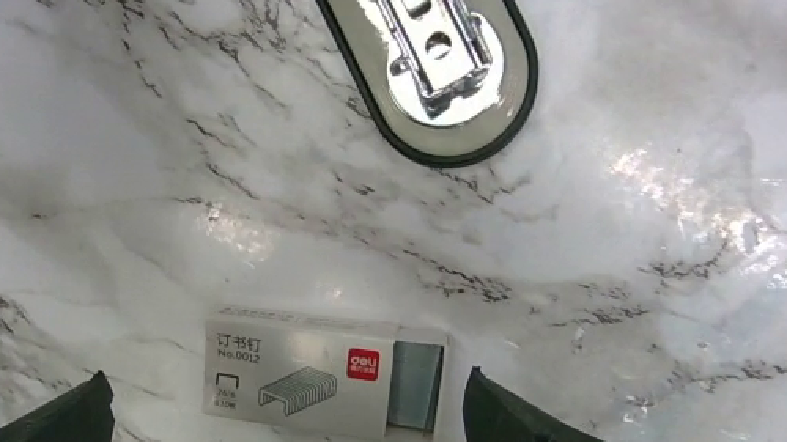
Operator: How far does the arm still need to advance before the fingertips are even with the small labelled box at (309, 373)?
Robot: 17mm
